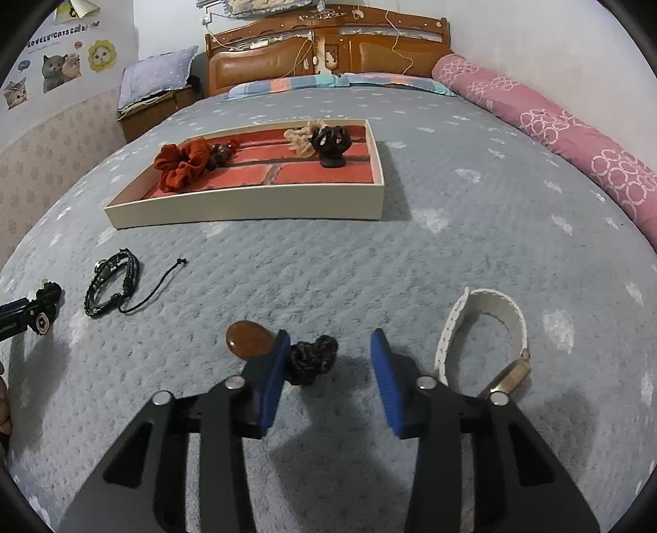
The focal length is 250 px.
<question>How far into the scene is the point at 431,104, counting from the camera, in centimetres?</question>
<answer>About 73.8 centimetres.</answer>
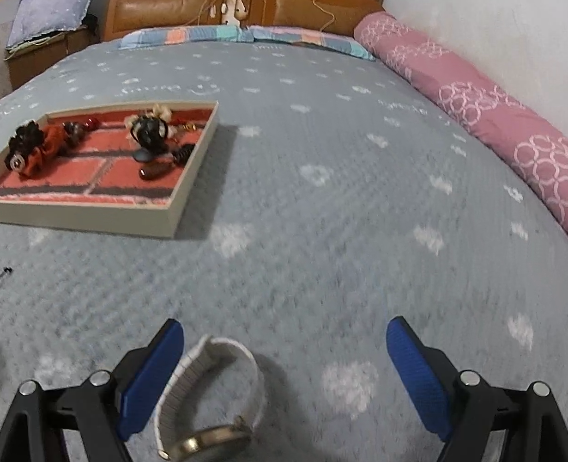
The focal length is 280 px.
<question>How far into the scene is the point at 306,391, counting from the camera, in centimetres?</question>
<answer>About 15.2 centimetres.</answer>
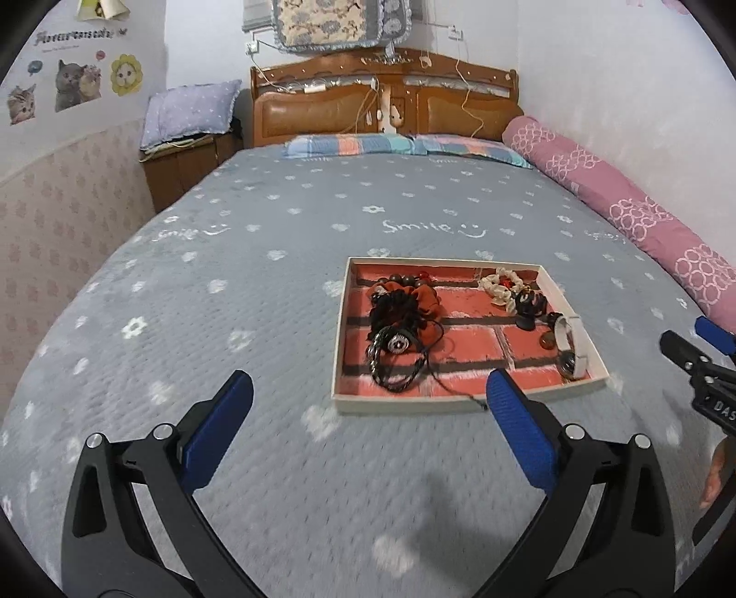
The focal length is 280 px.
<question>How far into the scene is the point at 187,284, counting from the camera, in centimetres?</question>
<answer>About 43.3 centimetres.</answer>
